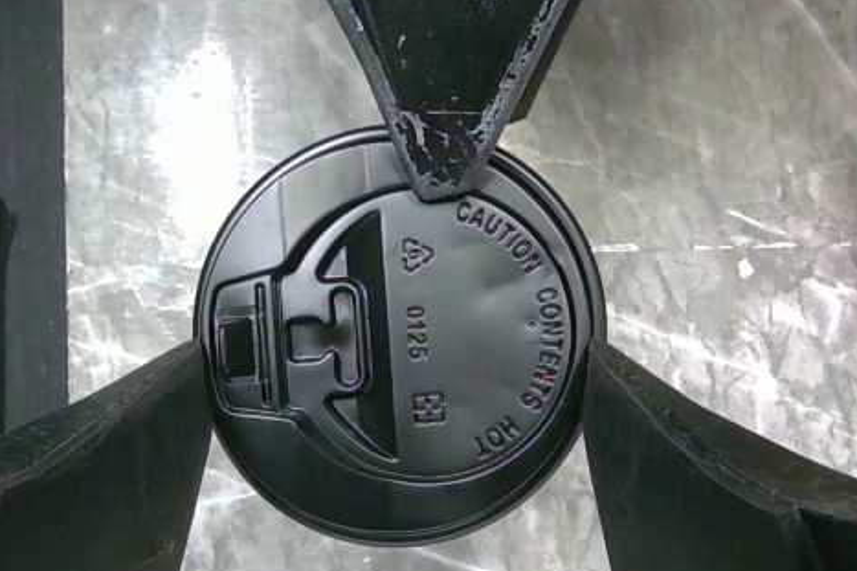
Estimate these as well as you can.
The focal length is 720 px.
### Do you know how wide the black lid at (397,340) is, in mm?
About 79 mm.

